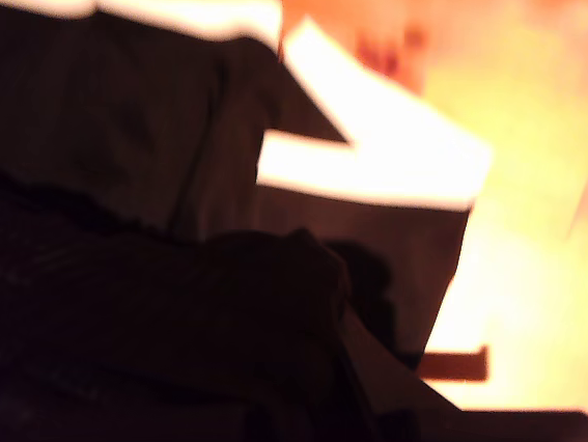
From the viewpoint of this photo, the point at (509, 132) is 30.8 cm away.
Taking depth into account, the point at (130, 45) and the point at (247, 28) are 8.7 cm apart.
From the viewpoint of this photo, the point at (247, 28) is 35.3 cm away.
